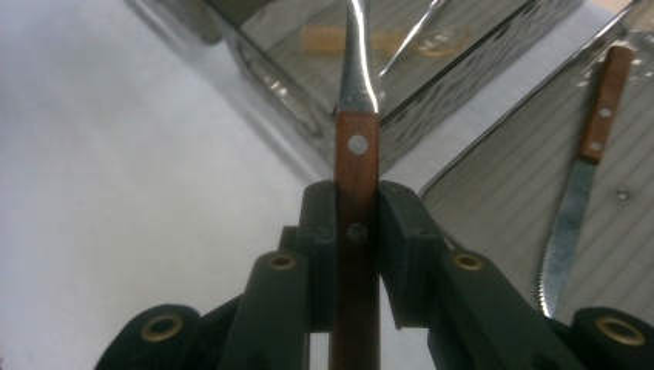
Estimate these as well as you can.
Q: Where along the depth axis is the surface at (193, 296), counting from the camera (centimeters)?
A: 21.6 centimeters
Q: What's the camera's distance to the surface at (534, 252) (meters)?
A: 0.207 meters
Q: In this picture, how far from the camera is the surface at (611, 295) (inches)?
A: 7.7 inches
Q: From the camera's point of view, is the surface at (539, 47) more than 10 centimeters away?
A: Yes
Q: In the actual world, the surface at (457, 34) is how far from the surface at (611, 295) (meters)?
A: 0.211 meters
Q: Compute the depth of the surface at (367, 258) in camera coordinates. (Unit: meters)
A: 0.089 meters
